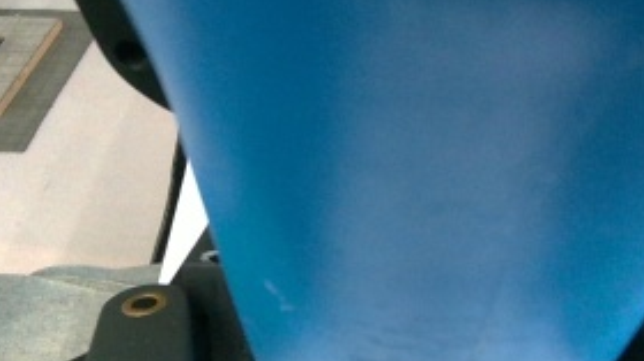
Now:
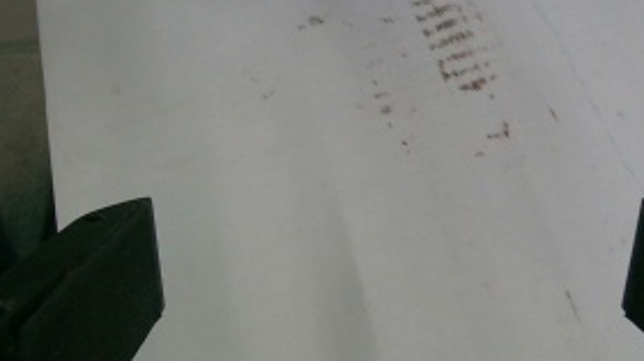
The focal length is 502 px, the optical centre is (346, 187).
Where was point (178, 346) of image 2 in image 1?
out of view
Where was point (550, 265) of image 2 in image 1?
out of view
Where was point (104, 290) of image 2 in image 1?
on the gripper
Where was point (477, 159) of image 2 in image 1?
out of view
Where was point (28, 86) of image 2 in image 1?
hidden
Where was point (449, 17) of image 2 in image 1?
out of view
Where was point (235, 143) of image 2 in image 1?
out of view
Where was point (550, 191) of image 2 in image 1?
out of view
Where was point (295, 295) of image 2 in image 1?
out of view
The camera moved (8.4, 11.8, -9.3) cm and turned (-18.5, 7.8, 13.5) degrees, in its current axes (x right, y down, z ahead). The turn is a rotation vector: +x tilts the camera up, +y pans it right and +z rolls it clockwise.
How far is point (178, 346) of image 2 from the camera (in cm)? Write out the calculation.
Same point in image 1: out of view, so can't triangulate
Estimated depth ≈ 23.5 cm
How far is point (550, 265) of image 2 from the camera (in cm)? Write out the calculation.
Same point in image 1: out of view, so can't triangulate
Estimated depth ≈ 25.2 cm
